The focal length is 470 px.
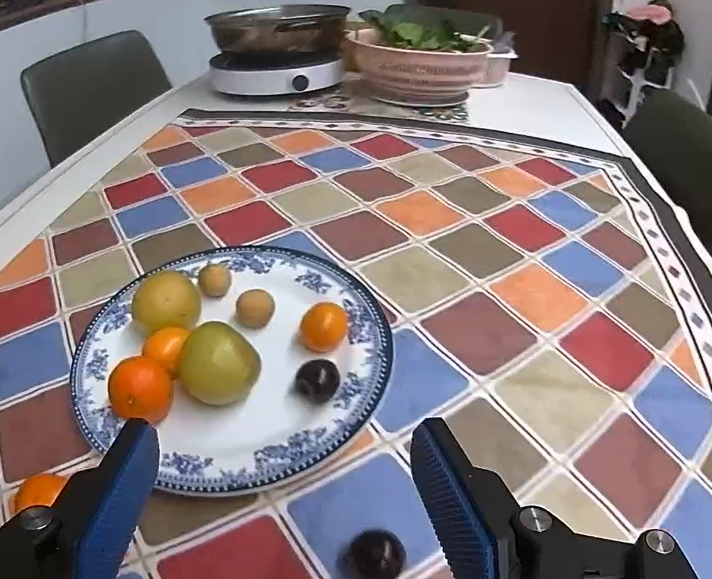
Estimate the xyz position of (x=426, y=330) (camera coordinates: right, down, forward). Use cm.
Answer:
(5.1, 2.9, 33.5)

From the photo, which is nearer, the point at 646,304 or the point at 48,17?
the point at 646,304

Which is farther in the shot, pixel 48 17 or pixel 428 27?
pixel 48 17

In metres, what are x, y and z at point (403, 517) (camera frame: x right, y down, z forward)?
(0.029, 0.119, 0.227)

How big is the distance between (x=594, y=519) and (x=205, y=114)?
73.7 centimetres

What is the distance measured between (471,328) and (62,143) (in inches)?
31.55

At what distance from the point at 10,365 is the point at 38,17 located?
3.777 ft

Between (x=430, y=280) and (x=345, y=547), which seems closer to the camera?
(x=345, y=547)

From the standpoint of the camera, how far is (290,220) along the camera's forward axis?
17.44 inches

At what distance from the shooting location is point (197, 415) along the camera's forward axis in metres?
0.27

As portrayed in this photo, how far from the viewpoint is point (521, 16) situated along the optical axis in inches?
75.26

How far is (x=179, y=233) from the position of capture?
424 mm

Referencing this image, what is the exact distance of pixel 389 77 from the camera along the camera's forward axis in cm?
68.0

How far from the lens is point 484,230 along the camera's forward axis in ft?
1.46

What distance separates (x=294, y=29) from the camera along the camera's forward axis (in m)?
0.65

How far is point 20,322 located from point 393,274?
12.58 inches

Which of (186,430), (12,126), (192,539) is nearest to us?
(192,539)

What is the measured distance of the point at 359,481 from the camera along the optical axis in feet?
0.80

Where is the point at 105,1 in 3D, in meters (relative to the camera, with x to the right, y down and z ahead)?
(-0.759, -0.937, 1.128)

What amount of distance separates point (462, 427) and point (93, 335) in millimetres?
261

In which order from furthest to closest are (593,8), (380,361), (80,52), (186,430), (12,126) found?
1. (593,8)
2. (12,126)
3. (80,52)
4. (380,361)
5. (186,430)

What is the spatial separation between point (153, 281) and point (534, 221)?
37.0 centimetres

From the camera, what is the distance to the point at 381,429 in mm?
270
